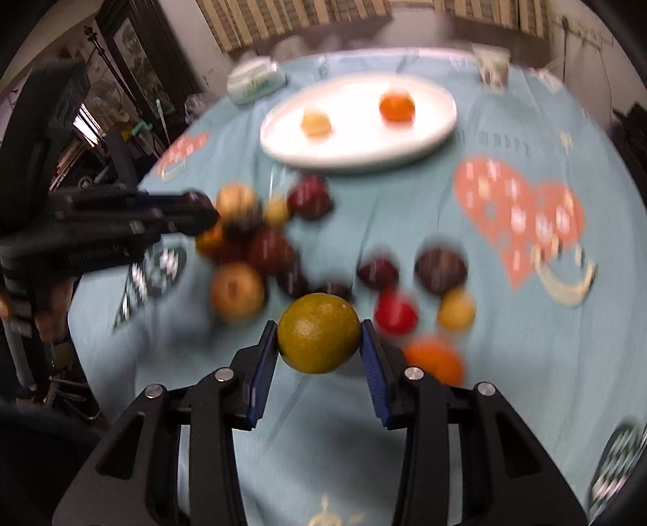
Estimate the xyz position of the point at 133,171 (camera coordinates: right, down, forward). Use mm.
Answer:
(-1565, -780, 1536)

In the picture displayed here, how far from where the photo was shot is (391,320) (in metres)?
0.145

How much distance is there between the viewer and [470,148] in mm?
220

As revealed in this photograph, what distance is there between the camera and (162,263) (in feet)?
0.863

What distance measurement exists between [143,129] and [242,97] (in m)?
1.504

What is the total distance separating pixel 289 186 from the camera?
10.30 inches

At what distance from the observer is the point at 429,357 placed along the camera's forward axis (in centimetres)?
12.0

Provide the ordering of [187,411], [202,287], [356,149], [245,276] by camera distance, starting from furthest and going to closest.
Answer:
1. [356,149]
2. [202,287]
3. [245,276]
4. [187,411]

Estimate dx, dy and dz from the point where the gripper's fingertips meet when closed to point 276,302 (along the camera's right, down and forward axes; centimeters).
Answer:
(-3.6, -0.6, 6.9)

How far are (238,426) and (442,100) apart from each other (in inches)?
14.38

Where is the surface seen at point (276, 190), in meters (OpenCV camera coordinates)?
(-0.048, -0.082, 0.265)

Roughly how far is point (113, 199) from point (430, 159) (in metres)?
0.287

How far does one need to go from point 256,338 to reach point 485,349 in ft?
0.560

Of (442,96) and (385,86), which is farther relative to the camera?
(385,86)

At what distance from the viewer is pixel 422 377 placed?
0.072 m

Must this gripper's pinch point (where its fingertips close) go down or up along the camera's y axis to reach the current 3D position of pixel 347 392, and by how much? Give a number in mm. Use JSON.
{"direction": "down", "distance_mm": 49}

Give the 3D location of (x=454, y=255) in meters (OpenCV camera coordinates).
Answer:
(0.093, -0.006, 0.155)

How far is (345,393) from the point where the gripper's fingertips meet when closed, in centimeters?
5.5

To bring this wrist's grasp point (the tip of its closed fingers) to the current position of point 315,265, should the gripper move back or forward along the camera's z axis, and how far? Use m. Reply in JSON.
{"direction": "forward", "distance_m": 0.077}

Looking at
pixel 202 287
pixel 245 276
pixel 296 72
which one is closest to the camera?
pixel 245 276

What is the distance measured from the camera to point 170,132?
135.5 centimetres

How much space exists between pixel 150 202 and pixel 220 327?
11.9 cm

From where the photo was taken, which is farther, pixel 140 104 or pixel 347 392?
pixel 140 104

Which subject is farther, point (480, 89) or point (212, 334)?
point (480, 89)

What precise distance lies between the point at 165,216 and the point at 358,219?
0.154 m

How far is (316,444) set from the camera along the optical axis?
0.135 metres

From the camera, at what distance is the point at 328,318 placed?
104 millimetres
